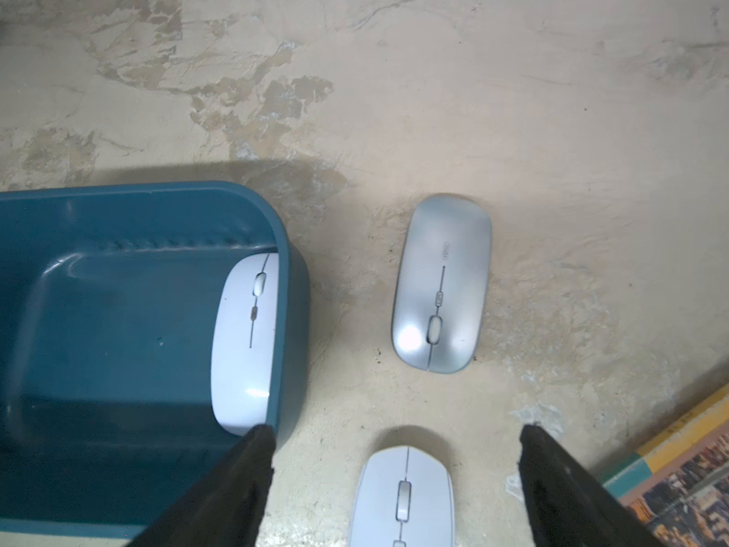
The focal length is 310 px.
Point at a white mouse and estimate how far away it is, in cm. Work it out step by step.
Pixel: (403, 509)
Opposite edges: (356, 496), (452, 496)
Apparent span = 452 - 356 = 96 px
True span ≈ 5.4 cm
Distance = focal length · true span / apparent span = 310 · 5.4 / 96 = 17.4 cm
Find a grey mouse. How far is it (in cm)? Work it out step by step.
Pixel: (445, 255)
Opposite edges: (428, 370), (456, 197)
Apparent span = √((456 - 428)² + (370 - 197)²) = 175 px
True span ≈ 11.0 cm
Distance = focal length · true span / apparent span = 310 · 11.0 / 175 = 19.5 cm
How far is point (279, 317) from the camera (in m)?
0.15
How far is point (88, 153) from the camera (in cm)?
27.4
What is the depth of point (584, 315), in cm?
20.3
